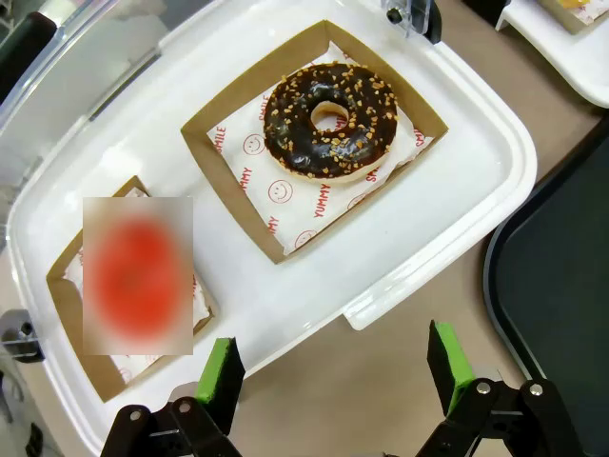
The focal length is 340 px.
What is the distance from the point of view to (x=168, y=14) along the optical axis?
0.253m

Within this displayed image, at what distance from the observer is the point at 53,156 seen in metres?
0.282

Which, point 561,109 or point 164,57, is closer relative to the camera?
point 561,109

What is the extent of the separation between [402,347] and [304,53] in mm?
233

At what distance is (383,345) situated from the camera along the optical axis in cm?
23.1

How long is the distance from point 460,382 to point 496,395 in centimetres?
1.4

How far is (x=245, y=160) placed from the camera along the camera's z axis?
25.6 centimetres

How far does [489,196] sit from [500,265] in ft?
0.165

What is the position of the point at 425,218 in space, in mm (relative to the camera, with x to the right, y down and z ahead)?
(79, -19, 227)

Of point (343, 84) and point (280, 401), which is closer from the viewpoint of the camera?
point (343, 84)

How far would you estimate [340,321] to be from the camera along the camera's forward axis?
0.238 meters

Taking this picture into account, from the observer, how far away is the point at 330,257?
238 millimetres

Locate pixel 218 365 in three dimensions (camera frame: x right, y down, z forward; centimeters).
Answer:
(-3.6, 4.6, 12.4)

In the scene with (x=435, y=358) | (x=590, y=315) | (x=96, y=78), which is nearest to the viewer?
(x=435, y=358)

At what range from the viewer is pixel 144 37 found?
260mm

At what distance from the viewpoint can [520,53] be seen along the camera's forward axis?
0.227 m

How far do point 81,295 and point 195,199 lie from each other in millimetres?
154

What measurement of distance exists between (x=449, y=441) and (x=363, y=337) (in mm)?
160

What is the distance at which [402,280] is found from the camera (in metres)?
0.209

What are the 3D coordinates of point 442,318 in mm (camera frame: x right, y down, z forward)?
(92, 50, 225)

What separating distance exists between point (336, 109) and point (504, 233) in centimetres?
14.8

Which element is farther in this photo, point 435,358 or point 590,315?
point 590,315

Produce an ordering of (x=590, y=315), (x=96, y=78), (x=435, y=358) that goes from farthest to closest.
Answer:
1. (x=96, y=78)
2. (x=590, y=315)
3. (x=435, y=358)
